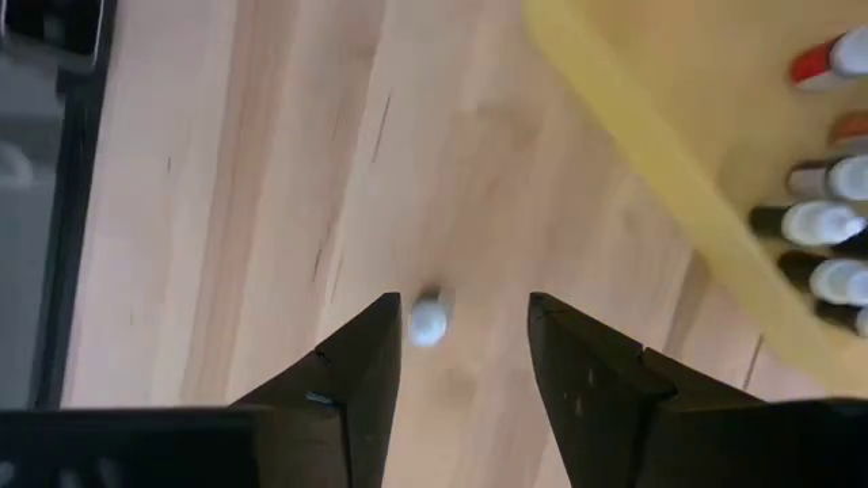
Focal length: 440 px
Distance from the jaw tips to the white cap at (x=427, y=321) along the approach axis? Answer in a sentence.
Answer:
Only counting the approach direction, the white cap at (x=427, y=321) is forward of the fingertip plane by 7.4 cm.
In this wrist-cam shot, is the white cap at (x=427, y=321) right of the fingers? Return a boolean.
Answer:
False
